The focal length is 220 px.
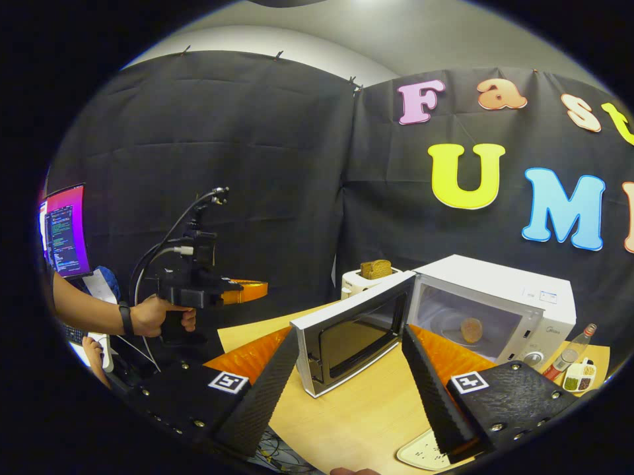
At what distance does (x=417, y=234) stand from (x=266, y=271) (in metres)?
0.746

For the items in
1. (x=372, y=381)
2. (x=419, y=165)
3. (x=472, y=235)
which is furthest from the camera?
(x=419, y=165)

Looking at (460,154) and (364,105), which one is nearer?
(460,154)

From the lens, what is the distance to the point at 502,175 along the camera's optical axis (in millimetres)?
504

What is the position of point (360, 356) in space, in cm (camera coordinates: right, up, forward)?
(8.4, -29.7, 38.6)

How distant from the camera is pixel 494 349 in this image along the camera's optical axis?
305mm

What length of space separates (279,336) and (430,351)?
9.9cm

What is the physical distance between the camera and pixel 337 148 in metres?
1.078

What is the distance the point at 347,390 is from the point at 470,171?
2.962 ft

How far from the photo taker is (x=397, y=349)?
453mm

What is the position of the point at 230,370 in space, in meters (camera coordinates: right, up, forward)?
(-0.049, -0.076, 0.082)

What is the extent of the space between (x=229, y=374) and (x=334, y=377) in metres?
0.373

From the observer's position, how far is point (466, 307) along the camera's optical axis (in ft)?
1.550

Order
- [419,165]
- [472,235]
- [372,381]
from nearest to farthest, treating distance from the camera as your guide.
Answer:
[372,381] < [472,235] < [419,165]

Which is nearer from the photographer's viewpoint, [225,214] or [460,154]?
[460,154]

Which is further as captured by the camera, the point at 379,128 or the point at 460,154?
the point at 379,128

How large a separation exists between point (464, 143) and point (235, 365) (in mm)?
970

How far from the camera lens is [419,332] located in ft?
0.390

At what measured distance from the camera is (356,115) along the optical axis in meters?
1.070

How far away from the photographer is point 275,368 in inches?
3.70

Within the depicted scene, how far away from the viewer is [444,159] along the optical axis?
703 mm

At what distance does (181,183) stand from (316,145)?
698 millimetres

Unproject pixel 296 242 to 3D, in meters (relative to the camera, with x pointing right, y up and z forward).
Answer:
(-0.105, -0.029, 1.079)
